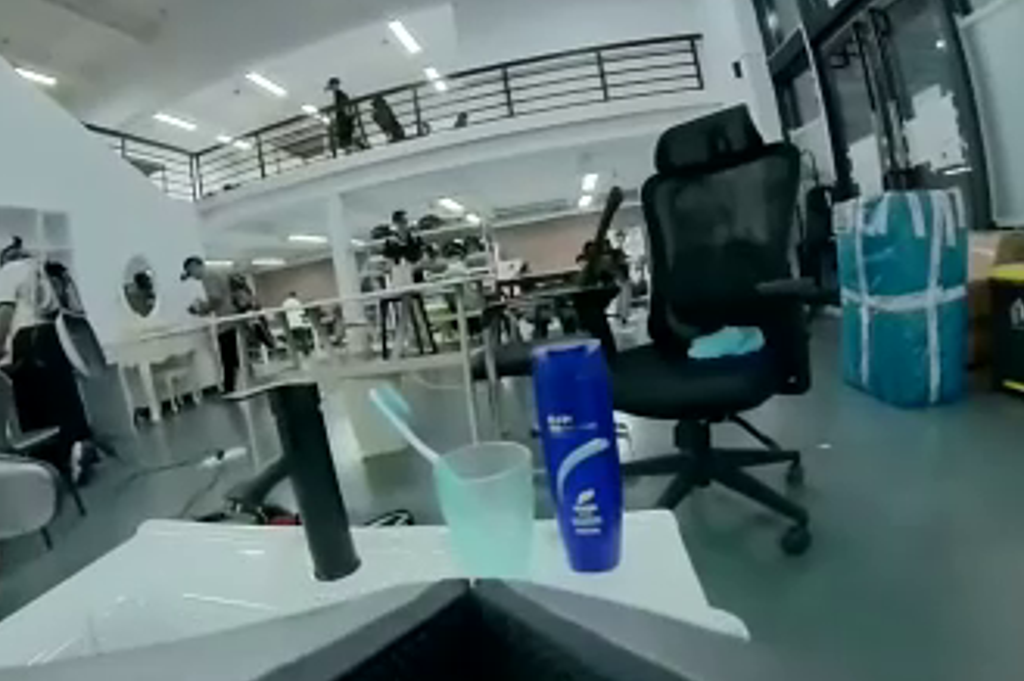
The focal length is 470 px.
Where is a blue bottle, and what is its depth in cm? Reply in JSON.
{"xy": [568, 374], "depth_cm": 32.2}
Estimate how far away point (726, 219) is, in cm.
123.6
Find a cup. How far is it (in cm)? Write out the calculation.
Location: (487, 495)
Opposite edges: (443, 509), (533, 509)
Apparent size = 533 - 443 = 90 px
Real size ≈ 6.8 cm
Distance = focal length · real size / apparent size = 470 · 6.8 / 90 = 35.5 cm
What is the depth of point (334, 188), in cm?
546.8
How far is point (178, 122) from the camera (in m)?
6.55
